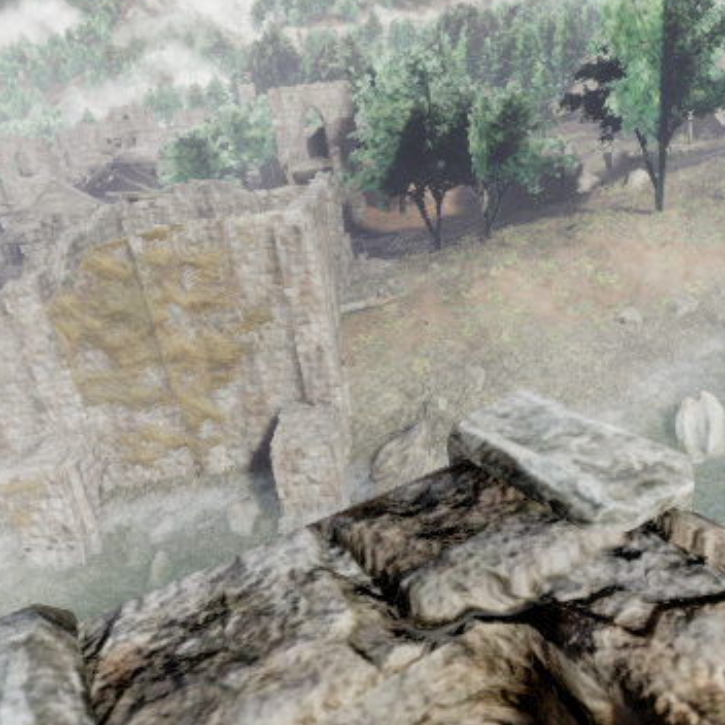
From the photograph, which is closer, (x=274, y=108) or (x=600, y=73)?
(x=600, y=73)

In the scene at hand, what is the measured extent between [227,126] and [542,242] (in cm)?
3576

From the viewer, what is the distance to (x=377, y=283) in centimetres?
3783

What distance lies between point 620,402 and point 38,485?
2151cm

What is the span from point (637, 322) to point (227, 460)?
19472mm

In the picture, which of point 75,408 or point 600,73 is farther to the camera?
point 600,73

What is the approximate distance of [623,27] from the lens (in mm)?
30431

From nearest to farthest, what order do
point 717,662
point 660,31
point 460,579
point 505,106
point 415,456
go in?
point 717,662 → point 460,579 → point 415,456 → point 660,31 → point 505,106

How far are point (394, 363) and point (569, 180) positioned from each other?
79.7 feet

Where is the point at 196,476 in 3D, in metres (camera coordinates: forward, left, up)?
(26.60, 6.46, -4.56)

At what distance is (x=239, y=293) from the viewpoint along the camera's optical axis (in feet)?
79.6

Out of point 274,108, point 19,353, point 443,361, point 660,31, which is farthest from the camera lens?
point 274,108

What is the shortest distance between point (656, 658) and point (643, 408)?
26464 millimetres

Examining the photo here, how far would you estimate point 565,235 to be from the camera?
3506 centimetres

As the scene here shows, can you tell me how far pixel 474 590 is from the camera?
91 centimetres

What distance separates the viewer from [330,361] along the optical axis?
973 inches

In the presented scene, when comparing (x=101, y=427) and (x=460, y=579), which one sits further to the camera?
(x=101, y=427)

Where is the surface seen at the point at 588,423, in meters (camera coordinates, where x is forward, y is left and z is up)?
(1.19, -0.42, -0.11)

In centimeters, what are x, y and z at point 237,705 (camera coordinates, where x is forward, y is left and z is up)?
(79, 15, -41)

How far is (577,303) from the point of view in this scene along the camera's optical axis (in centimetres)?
3212

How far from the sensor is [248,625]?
919mm

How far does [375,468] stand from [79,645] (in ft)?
76.6

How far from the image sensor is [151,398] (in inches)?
1006
